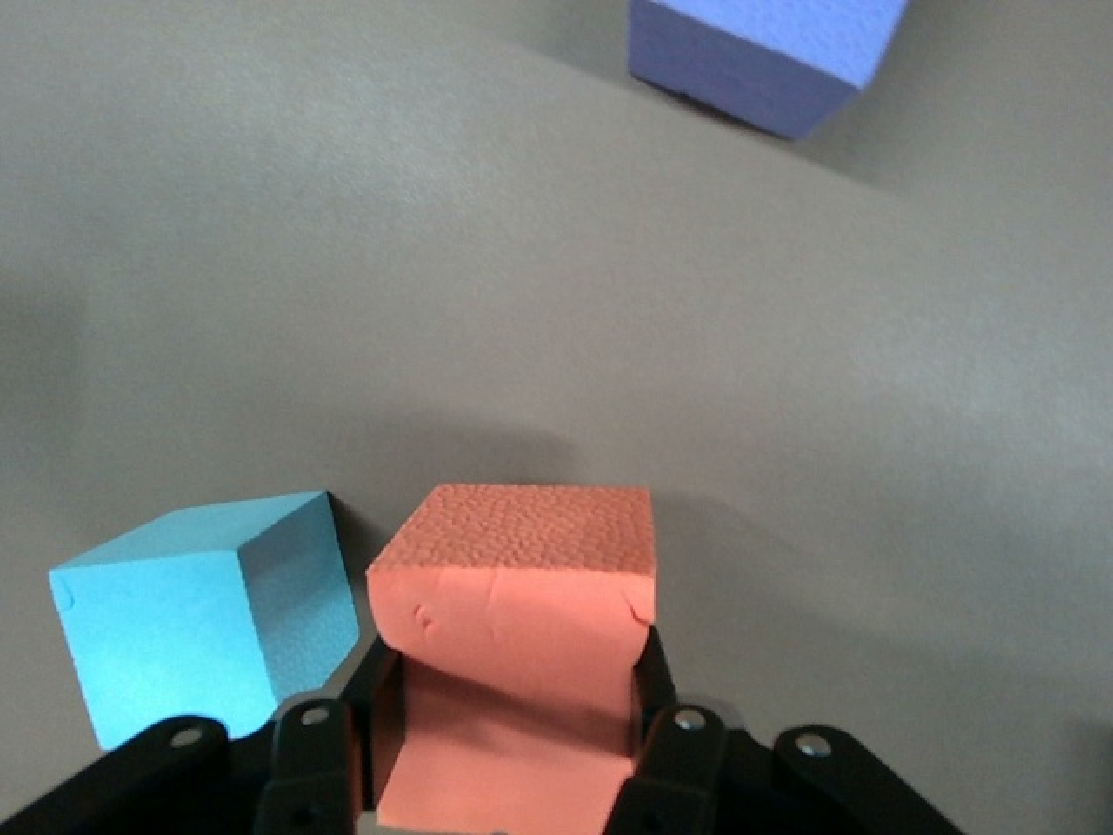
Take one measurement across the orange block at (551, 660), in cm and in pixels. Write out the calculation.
Actual size ~ 4.7 cm
Edge pixels: (406, 660), (635, 660)
Apparent size = 635 - 406 = 229 px
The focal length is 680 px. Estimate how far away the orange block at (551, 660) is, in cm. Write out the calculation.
Distance = focal length * actual size / apparent size = 680 * 4.7 / 229 = 14.0 cm
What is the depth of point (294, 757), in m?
0.102
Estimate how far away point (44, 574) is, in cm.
26.7
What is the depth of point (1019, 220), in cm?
20.9
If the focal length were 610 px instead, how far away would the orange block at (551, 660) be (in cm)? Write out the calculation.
Distance = focal length * actual size / apparent size = 610 * 4.7 / 229 = 12.5 cm
